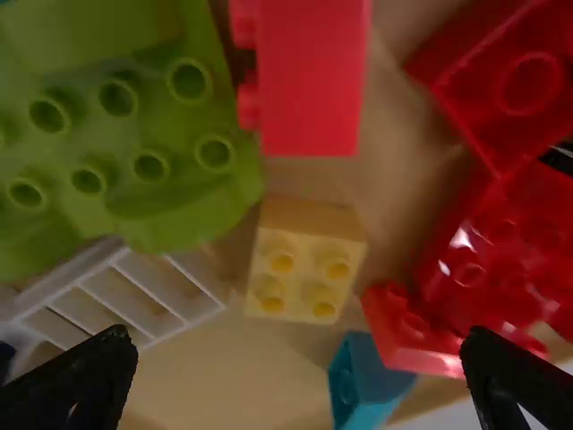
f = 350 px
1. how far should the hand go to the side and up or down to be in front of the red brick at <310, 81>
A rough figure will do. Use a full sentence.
To face the red brick at <310, 81> head-on, the hand should translate 0 cm to the right and 7 cm up.
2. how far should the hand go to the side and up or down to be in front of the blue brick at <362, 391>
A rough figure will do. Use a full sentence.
To face the blue brick at <362, 391> head-on, the hand should translate 3 cm to the right and 5 cm down.
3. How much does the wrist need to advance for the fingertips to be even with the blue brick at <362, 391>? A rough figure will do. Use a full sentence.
The fingertips would draw level with the blue brick at <362, 391> after a forward move of 2 cm.
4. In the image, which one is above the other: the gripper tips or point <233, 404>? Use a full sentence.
In the image, the gripper tips are above point <233, 404>.
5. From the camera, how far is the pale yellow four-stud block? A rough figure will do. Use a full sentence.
The scene depth at the pale yellow four-stud block is 10 cm.
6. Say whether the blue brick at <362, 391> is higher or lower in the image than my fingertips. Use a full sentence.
In the image, the blue brick at <362, 391> appears lower than the fingertips.
